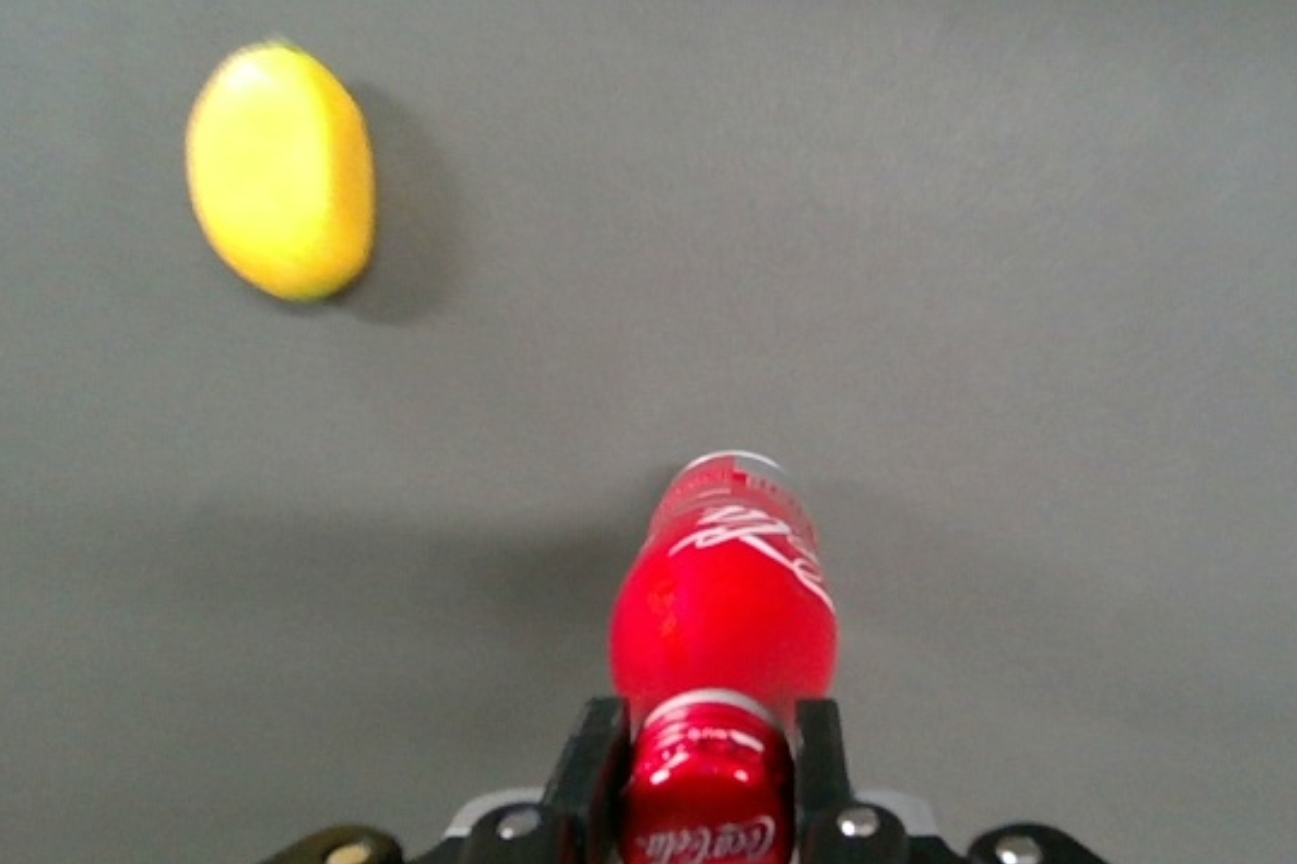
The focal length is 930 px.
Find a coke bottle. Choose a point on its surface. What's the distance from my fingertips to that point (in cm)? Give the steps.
Where the fingertips would meet: pixel (698, 751), depth ≈ 15.5 cm
Coke bottle: pixel (723, 617), depth ≈ 16.7 cm
Forward = object depth − fingertip depth = 16.7 − 15.5 = 1.2 cm
Right of the fingertips ≈ 0.4 cm
Down from the fingertips ≈ -2.0 cm
Distance = √(forward² + right² + down²) = √(1.2² + 0.4² + (-2.0)²) = 2.4 cm
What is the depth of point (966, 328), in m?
0.352
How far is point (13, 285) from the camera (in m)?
0.332
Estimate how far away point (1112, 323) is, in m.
0.355
